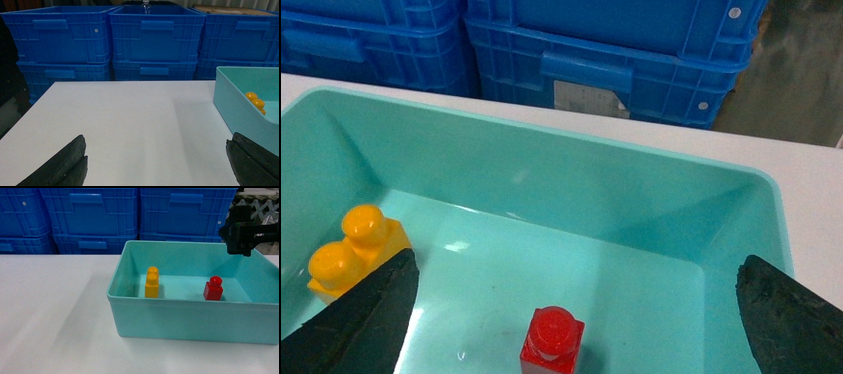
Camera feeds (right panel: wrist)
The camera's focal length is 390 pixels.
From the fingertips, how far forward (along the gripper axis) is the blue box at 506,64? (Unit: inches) about 15.8 in
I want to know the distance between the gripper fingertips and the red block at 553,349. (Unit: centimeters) about 12.1 cm
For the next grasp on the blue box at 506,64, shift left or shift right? left
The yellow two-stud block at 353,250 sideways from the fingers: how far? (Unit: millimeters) left: 133 mm
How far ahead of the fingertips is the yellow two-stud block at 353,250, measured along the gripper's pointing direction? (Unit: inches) about 4.4 in
